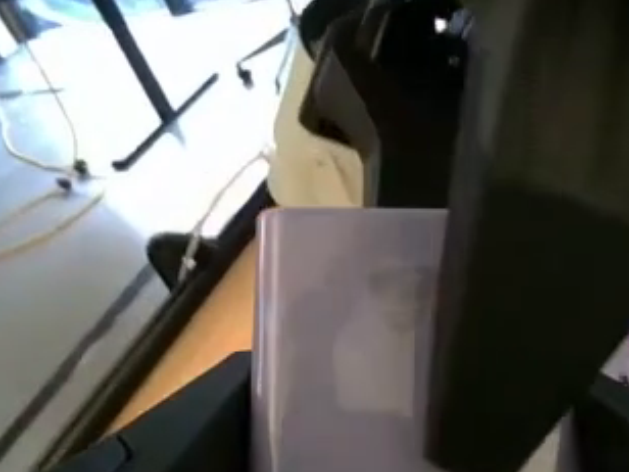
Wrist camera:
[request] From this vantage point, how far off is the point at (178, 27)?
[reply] 3.88 m
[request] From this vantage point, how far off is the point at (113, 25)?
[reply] 2.77 m
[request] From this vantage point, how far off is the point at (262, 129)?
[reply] 2.70 m
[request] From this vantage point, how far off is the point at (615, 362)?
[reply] 0.34 m
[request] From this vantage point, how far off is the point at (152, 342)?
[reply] 0.52 m
